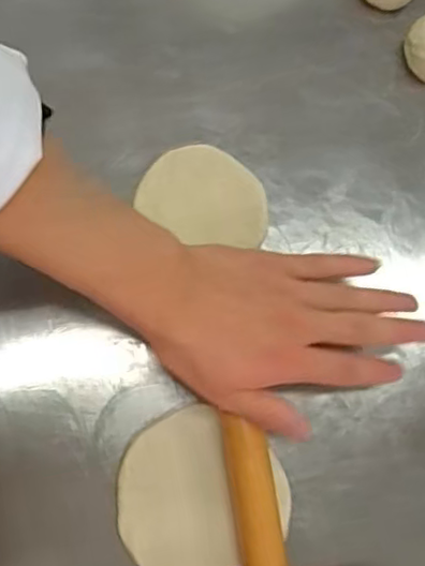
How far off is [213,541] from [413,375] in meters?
0.17

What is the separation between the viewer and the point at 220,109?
0.50m

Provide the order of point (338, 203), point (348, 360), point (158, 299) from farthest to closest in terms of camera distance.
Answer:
point (338, 203) > point (348, 360) > point (158, 299)

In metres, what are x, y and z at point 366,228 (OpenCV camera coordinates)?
(0.106, -0.039, 0.487)

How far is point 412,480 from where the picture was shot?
47.0 centimetres

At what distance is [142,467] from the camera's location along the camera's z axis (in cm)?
44.9

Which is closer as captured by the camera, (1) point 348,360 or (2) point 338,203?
(1) point 348,360

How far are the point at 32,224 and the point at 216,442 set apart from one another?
0.21m

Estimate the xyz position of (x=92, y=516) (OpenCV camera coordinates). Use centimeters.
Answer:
(-12.5, 23.9, 71.7)

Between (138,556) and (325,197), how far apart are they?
269mm

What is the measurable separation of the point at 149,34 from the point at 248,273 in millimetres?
217

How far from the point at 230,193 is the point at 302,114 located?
3.29 inches

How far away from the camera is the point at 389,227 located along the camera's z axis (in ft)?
1.61

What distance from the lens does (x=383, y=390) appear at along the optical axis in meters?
0.47

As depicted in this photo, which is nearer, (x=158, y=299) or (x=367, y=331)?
(x=158, y=299)

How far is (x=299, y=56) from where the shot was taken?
1.681 ft

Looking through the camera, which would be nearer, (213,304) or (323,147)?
(213,304)

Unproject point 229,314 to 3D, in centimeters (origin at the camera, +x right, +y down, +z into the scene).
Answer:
(0.9, 1.7, 39.5)

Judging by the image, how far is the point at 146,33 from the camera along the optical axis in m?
0.50

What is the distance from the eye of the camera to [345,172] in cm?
49.5

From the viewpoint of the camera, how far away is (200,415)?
45.7cm

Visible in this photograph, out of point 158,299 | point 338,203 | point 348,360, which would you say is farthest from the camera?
point 338,203

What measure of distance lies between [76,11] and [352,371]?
33.1 cm
